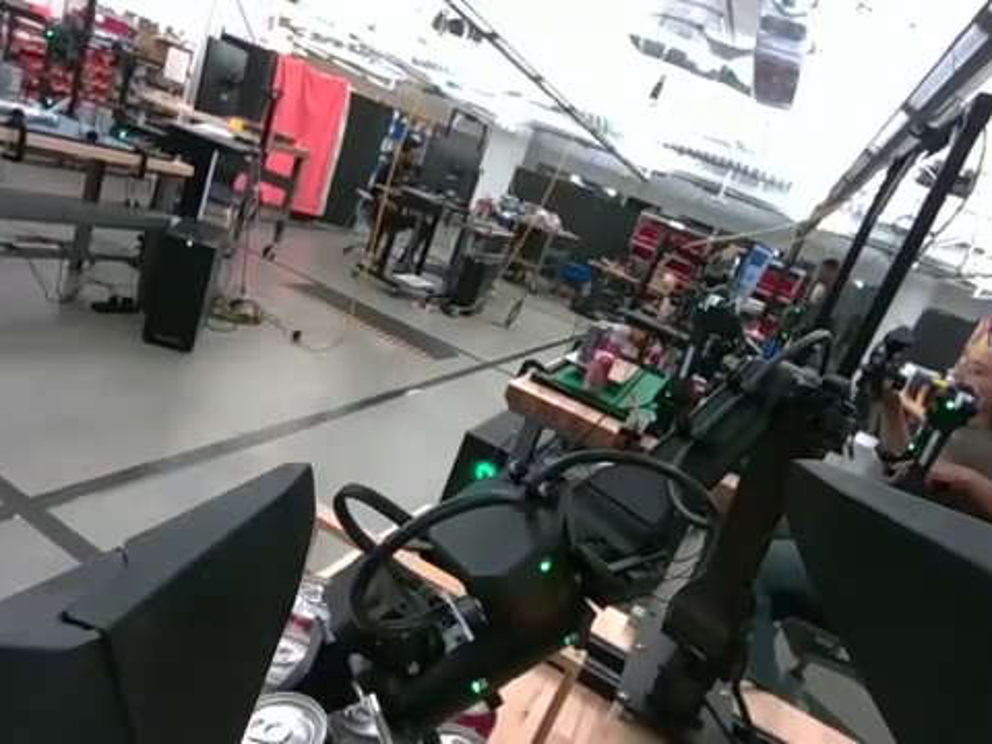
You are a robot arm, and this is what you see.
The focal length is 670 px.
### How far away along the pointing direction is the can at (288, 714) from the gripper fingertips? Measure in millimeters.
about 210 millimeters

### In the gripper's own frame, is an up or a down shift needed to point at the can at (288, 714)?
down

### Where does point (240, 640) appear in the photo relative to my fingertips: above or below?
below

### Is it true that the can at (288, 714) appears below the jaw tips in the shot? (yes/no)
yes

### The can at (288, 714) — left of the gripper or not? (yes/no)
yes

